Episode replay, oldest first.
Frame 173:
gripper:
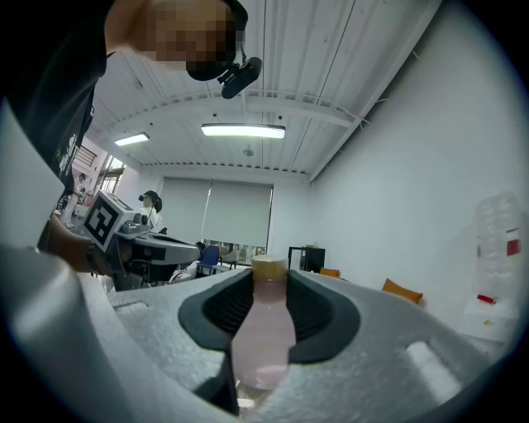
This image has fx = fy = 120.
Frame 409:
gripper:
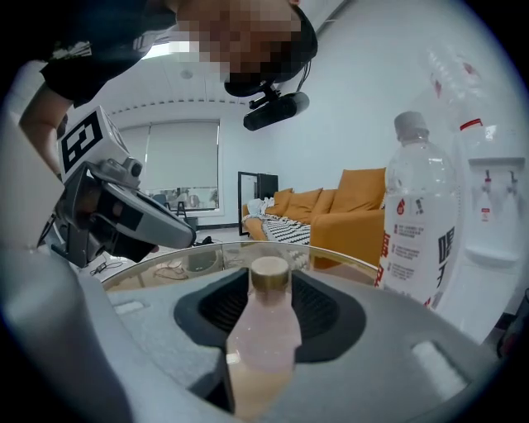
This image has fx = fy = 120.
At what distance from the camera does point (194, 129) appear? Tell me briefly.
The camera is 252 cm from point (194, 129).
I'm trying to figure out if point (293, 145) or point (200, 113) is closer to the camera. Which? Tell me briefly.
Point (293, 145) is the nearer one.
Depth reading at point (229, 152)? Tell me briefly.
Depth: 274 cm.
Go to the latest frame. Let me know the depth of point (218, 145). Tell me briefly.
268 cm or so.
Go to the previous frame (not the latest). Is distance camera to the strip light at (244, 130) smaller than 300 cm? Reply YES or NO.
YES
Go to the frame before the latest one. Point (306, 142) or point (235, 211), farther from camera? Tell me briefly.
Point (235, 211) is farther.
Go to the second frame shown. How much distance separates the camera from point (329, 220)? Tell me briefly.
The camera is 39 cm from point (329, 220).
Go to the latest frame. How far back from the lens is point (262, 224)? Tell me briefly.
About 124 cm.
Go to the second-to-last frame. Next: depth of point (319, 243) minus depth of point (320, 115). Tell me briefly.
About 125 cm further away.
